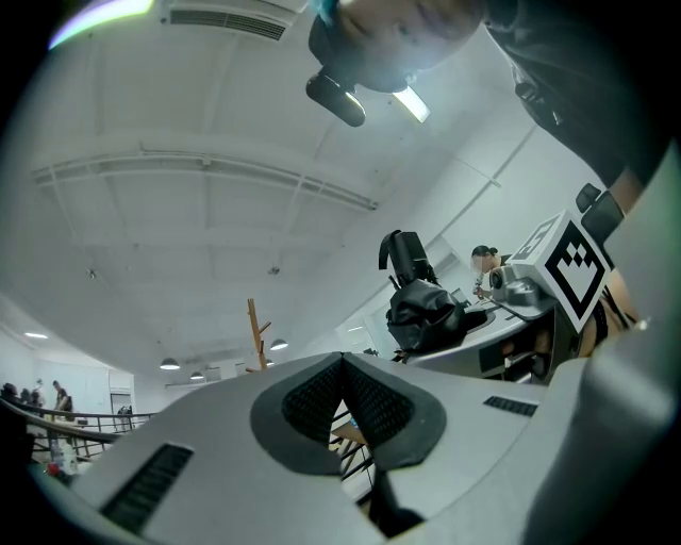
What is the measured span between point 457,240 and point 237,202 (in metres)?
3.29

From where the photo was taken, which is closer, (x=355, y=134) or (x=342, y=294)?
(x=355, y=134)

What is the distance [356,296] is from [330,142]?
2.89 metres

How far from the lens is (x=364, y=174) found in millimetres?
2375

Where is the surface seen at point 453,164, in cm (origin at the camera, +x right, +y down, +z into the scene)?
(166.9, -161.6, 182.5)

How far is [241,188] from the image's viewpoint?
6.178 ft

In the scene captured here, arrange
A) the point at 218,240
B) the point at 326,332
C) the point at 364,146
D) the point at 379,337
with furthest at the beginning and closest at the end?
the point at 379,337 → the point at 326,332 → the point at 218,240 → the point at 364,146

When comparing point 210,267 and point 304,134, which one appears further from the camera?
point 210,267

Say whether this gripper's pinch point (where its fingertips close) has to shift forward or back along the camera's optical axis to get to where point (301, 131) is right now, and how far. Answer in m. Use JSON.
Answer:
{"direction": "forward", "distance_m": 1.431}

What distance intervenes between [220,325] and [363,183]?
5.37 m

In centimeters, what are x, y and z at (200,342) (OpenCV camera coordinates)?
(-470.7, 231.4, 414.9)

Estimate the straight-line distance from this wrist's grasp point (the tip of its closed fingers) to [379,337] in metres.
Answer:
5.76

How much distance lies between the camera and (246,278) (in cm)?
333.5

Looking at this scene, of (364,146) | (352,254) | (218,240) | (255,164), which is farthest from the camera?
(352,254)

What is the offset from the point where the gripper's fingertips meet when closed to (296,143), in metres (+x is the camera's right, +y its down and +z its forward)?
(-0.560, -1.669, 1.528)

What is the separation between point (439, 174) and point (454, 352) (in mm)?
2885

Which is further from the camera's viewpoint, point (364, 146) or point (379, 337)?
point (379, 337)

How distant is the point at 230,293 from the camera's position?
3459 mm

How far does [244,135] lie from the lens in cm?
131.5

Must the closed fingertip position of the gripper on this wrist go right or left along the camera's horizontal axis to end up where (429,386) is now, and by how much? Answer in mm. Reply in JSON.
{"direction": "right", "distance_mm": 31}

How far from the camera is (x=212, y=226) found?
2.10m

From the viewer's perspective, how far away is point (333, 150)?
189.1 centimetres

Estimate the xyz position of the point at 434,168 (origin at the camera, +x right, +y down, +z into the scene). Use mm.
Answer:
(1479, -1657, 2071)

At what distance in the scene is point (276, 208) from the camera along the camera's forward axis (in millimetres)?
2391

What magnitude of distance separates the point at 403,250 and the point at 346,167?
255.9 cm

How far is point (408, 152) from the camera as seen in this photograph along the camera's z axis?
2234 mm

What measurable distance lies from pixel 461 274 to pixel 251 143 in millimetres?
5260
